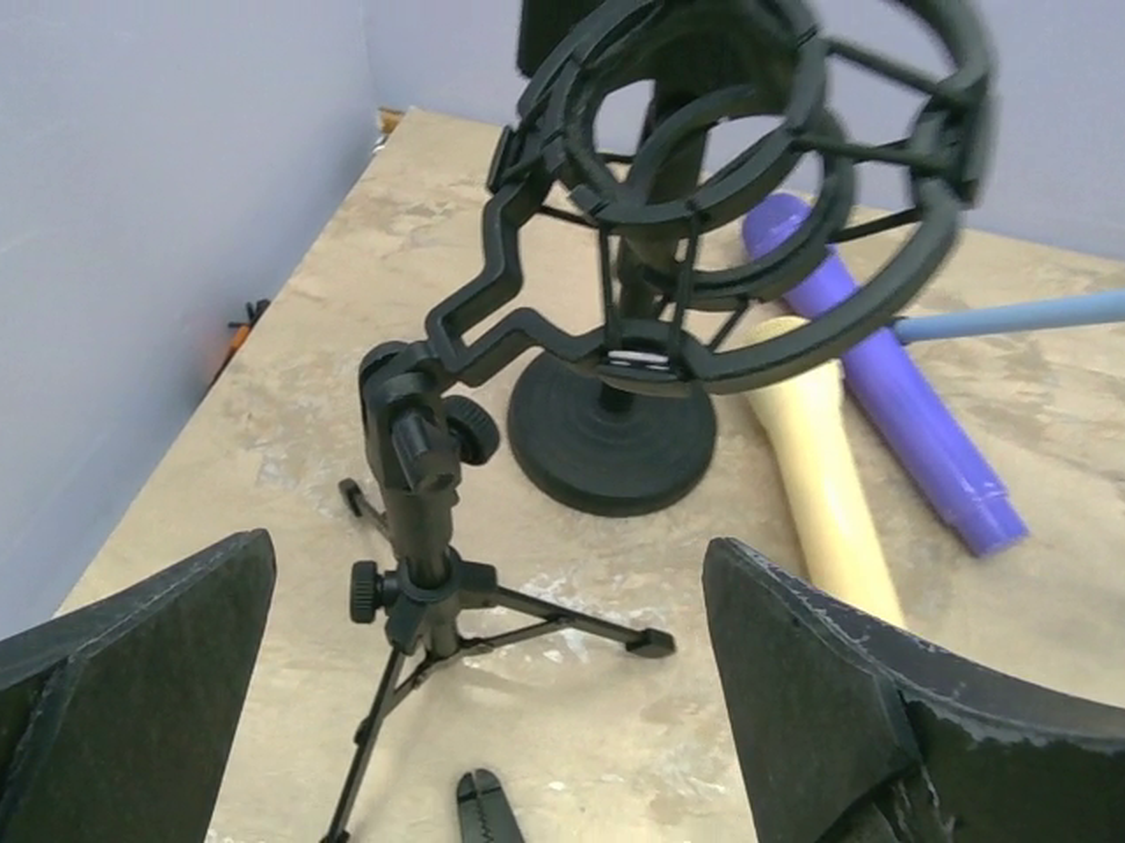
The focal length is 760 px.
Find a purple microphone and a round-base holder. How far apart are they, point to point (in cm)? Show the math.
Purple microphone: pixel (895, 396), depth ≈ 38.7 cm
Round-base holder: pixel (616, 461), depth ≈ 37.4 cm
Offset in the image plane ≈ 14.9 cm
Depth offset = 38.7 − 37.4 = 1.3 cm
Total distance = √(offset in the image plane² + depth offset²) = √(14.9² + 1.3²) = 15.0 cm
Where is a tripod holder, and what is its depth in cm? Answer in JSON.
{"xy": [429, 431], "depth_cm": 17.2}
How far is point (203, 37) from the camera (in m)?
0.38
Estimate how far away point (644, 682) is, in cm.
32.9
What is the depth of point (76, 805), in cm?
8.2
